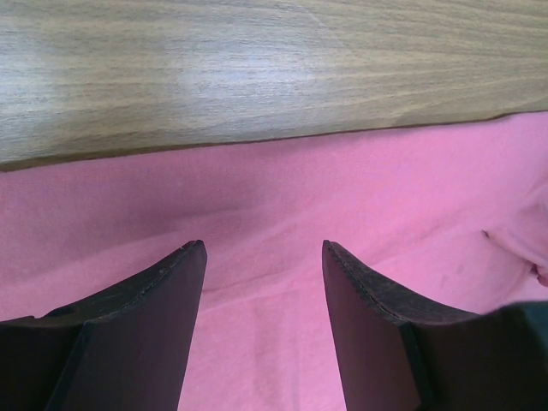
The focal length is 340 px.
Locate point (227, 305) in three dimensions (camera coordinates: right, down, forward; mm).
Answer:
(-30, 58, 206)

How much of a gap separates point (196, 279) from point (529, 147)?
301 millimetres

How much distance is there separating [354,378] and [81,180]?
0.442 ft

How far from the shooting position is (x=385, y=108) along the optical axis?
21.1 centimetres

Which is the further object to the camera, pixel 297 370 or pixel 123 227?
pixel 297 370

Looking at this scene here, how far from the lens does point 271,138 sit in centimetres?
18.2

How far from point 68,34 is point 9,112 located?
37 mm

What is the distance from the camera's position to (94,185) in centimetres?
15.0

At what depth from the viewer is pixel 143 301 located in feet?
0.266

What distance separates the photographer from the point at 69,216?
149 millimetres

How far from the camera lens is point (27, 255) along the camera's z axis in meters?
0.147

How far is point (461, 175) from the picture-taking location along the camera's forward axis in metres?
0.254

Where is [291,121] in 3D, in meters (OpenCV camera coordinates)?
(0.008, -0.049, 0.184)

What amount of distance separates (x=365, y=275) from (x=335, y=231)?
0.123 metres

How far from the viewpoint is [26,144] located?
133 mm

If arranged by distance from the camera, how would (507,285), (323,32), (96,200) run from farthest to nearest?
(507,285), (323,32), (96,200)

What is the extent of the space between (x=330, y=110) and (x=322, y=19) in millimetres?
47

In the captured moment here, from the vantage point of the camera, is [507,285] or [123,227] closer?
[123,227]

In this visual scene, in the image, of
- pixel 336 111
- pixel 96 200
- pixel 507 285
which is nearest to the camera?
pixel 96 200

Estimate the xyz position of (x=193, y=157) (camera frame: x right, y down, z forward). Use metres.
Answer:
(-0.041, -0.026, 0.165)

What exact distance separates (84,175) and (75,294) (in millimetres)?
61

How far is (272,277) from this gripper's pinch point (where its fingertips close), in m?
0.071

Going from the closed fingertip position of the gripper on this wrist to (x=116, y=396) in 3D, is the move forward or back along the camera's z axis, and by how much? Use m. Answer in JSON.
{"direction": "back", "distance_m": 0.079}

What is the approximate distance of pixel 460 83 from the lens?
0.766 feet

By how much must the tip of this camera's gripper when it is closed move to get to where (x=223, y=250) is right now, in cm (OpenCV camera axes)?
(-2.4, 0.7, 4.1)

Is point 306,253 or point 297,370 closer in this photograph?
point 306,253

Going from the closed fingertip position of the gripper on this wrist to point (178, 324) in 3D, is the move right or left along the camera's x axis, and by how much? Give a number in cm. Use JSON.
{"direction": "left", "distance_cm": 2.6}
